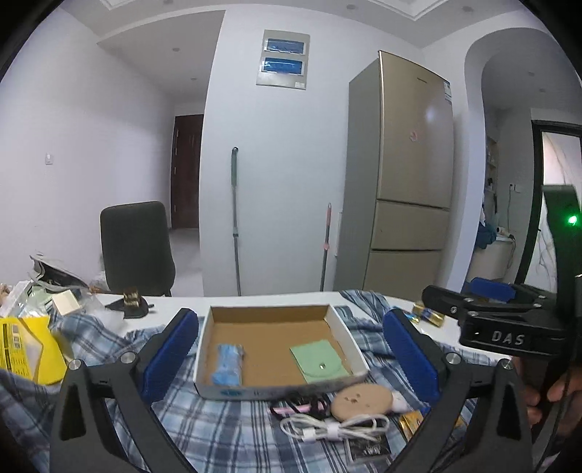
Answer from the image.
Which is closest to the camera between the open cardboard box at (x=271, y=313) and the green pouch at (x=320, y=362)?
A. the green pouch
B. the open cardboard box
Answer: A
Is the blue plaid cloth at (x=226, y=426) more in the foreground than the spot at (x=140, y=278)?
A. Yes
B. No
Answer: A
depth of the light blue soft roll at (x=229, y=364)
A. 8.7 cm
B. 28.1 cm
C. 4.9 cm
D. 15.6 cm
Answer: B
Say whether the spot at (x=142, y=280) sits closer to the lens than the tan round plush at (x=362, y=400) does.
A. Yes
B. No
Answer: B
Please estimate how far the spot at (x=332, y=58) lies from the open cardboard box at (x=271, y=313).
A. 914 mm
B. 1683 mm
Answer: B
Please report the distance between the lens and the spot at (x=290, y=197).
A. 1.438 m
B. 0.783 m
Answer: A
